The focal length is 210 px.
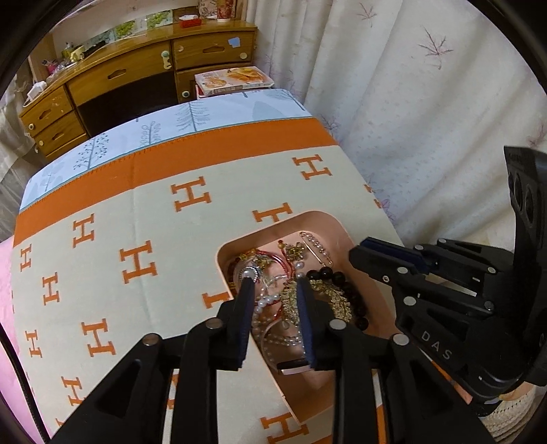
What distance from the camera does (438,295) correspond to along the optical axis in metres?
0.08

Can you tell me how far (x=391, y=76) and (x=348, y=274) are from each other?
1.034 ft

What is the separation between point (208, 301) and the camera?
201 mm

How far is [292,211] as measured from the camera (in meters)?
0.26

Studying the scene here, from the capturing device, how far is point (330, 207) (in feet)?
0.88

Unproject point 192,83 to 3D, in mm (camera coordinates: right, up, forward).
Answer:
(-346, 647, 696)

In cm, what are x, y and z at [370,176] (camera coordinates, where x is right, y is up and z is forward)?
(21.3, 12.2, 41.0)

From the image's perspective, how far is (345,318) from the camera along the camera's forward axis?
0.590 ft

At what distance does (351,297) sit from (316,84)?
0.50 meters

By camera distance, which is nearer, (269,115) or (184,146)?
(184,146)

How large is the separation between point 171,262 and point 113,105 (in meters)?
0.94

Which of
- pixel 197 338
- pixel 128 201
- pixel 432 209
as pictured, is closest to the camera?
pixel 197 338

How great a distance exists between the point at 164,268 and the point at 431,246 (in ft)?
0.83

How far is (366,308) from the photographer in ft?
0.68

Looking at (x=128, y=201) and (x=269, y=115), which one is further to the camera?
(x=269, y=115)

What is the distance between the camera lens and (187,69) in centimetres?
62.5

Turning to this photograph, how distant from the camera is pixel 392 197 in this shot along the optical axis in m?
0.41

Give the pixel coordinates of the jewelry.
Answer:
[294,283]
